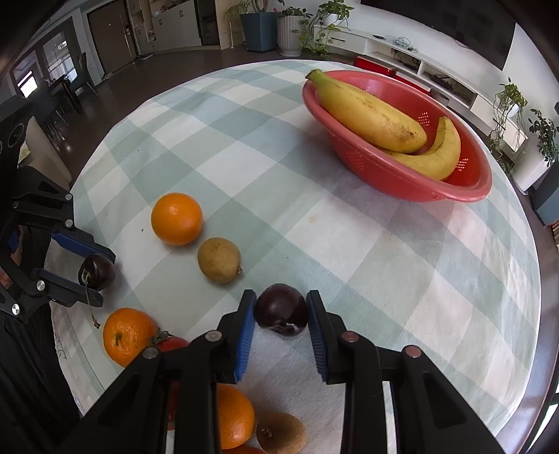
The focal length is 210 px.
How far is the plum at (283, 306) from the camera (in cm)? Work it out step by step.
Actual span ≈ 2.6 cm
Edges: (275, 332), (291, 286)
Span in pixels = √((291 − 275)² + (332 − 286)²) = 49 px
Depth = focal length × actual span ÷ span in pixels = 210 × 2.6 ÷ 49 = 11.1 cm
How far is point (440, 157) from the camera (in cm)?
14.7
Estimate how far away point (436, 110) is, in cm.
16.7
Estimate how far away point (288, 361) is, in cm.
11.3
